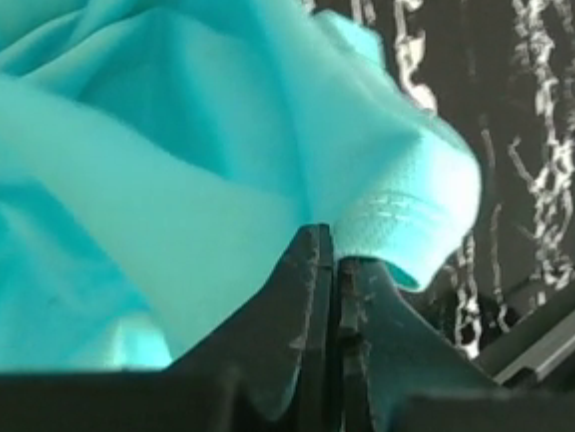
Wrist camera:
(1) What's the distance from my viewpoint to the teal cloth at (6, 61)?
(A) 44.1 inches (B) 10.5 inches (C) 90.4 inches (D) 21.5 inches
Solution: B
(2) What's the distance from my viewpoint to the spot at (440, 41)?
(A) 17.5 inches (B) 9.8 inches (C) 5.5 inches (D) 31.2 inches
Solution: A
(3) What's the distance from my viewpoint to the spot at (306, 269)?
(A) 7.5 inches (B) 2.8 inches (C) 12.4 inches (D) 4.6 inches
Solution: D
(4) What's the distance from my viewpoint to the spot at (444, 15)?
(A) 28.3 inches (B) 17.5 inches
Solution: B
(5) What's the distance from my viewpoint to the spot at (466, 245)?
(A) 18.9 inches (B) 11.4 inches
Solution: A
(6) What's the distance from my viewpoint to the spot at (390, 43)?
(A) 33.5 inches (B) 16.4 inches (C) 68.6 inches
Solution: B
